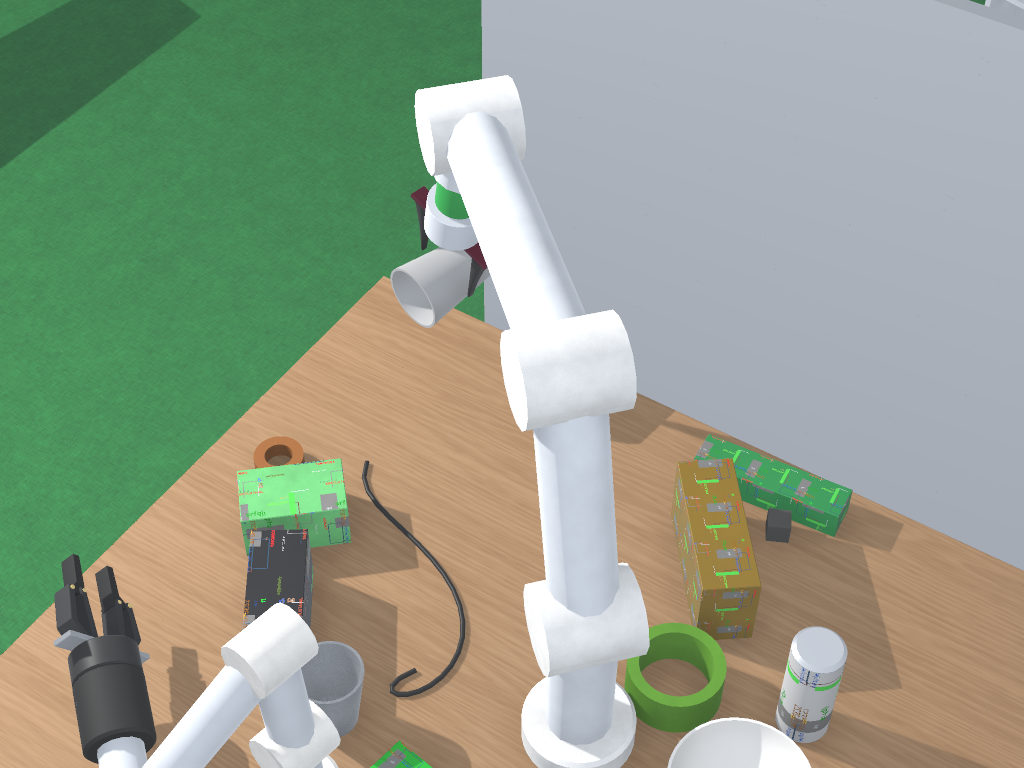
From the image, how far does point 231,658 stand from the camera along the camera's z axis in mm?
1439

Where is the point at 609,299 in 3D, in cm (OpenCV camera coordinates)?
(13.4, -11.6, 230.1)

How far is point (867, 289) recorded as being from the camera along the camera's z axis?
79.71 inches

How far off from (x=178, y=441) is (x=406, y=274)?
1314mm

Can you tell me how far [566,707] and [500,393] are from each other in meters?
0.506

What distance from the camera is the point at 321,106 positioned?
3799 millimetres

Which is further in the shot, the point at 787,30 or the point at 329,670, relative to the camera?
the point at 787,30

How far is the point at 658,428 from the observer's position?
6.410 ft

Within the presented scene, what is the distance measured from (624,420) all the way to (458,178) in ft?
1.532

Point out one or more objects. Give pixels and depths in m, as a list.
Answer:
- cup [336, 682]: 1.687 m

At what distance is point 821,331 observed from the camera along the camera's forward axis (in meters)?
2.113

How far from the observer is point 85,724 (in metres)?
1.571

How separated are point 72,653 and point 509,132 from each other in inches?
26.14

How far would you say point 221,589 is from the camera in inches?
70.61

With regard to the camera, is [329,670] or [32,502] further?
[32,502]

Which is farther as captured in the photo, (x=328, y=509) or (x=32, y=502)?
(x=32, y=502)

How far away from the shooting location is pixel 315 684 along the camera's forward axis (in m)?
1.680

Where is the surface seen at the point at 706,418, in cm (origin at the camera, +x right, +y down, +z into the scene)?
(27.3, 4.8, 234.7)
